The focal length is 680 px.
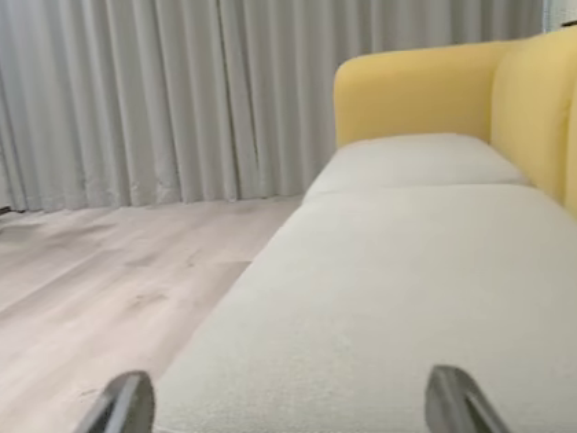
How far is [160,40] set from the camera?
369.9 cm

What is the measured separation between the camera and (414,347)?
0.612 m

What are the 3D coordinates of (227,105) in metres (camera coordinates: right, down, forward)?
(-0.322, -0.570, 3.703)

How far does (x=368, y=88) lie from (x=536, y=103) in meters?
1.098

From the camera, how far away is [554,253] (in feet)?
2.907

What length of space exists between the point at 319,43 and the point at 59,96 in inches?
56.75

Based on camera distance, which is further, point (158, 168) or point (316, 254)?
point (158, 168)

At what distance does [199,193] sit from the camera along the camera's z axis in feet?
12.508

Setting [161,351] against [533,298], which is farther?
[161,351]

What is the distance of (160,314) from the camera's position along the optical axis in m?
1.909

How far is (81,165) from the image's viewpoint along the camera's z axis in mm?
3890

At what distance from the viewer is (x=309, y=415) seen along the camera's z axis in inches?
21.23

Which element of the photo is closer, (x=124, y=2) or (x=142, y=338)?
(x=142, y=338)

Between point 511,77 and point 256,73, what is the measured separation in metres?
1.754

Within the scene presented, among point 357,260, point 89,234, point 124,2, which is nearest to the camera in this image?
point 357,260

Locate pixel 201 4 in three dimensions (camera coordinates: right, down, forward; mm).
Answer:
(-441, -1049, 3637)

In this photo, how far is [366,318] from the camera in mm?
682

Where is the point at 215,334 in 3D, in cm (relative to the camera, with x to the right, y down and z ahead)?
(-7.9, 12.7, 71.9)

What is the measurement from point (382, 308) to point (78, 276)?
1905 millimetres

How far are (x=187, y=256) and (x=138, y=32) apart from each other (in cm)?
163.9

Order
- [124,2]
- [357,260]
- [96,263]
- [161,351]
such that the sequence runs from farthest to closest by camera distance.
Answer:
1. [124,2]
2. [96,263]
3. [161,351]
4. [357,260]

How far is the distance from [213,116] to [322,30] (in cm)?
70.1

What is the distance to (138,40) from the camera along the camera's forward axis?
12.198ft
